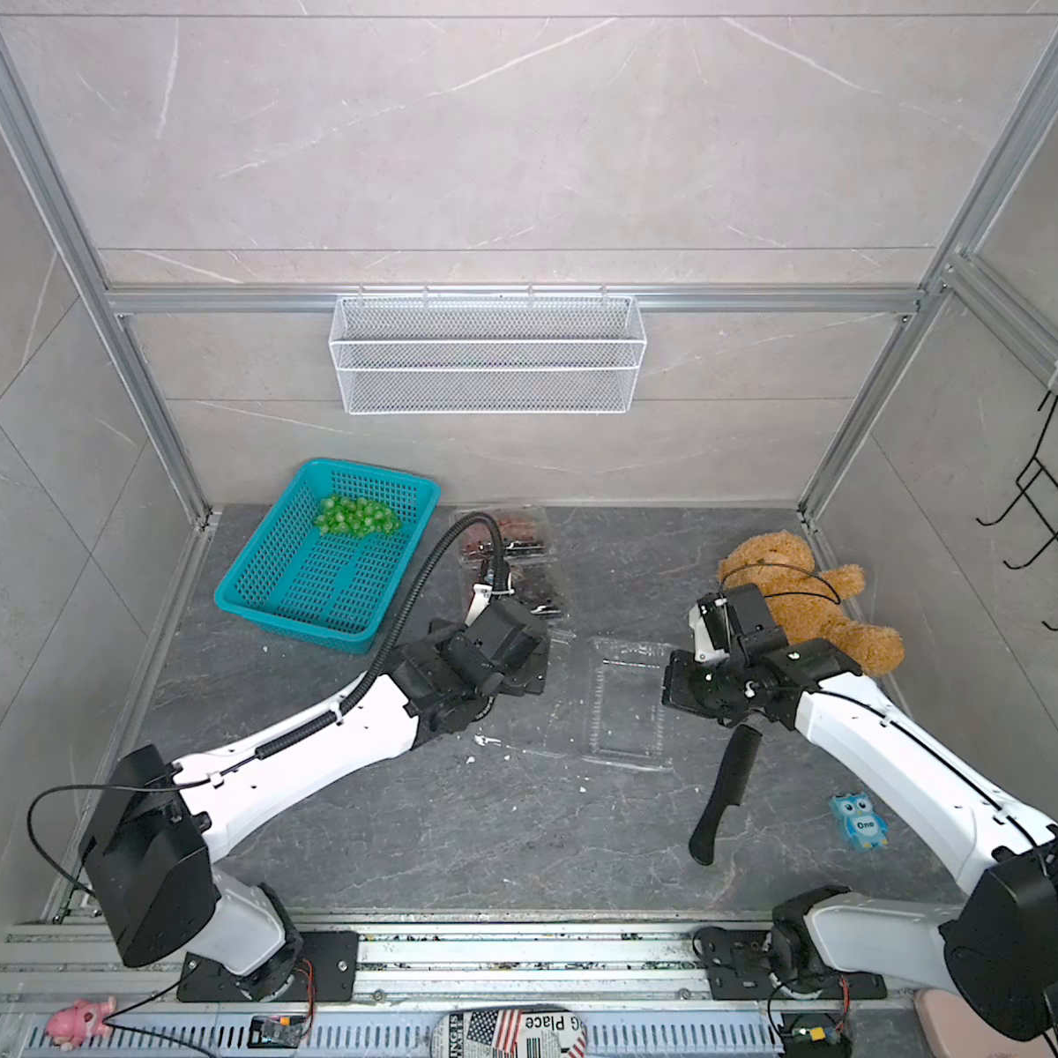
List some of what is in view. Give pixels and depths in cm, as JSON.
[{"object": "white wire mesh shelf", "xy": [382, 364], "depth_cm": 95.5}, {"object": "black knife", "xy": [701, 845], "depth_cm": 83.8}, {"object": "green grape bunch", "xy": [352, 515], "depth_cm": 115.5}]
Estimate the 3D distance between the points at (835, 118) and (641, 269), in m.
0.269
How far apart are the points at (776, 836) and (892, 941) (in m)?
0.316
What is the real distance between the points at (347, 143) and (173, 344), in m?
0.423
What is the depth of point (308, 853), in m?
0.836
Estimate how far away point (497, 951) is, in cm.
77.9
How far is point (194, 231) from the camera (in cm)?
87.7
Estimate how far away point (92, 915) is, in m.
0.815
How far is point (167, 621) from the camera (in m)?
1.125
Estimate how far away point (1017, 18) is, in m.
0.710
